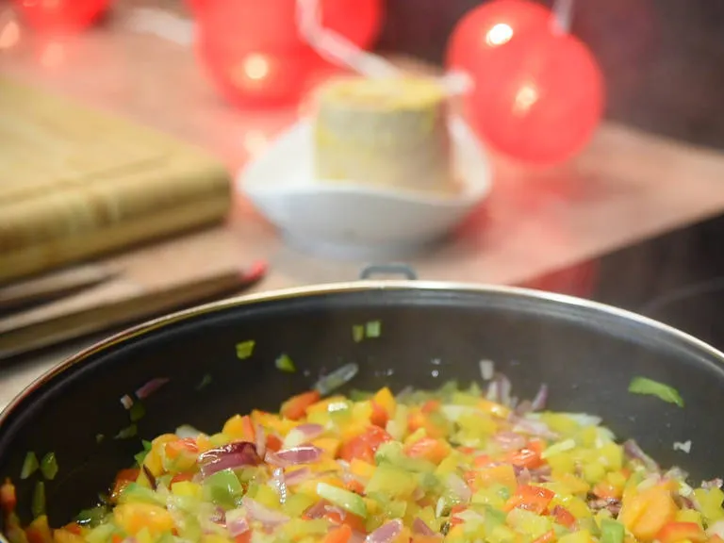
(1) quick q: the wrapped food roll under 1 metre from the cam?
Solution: Yes
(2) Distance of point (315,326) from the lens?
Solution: 0.676 metres
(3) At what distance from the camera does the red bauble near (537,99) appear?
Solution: 0.878 metres
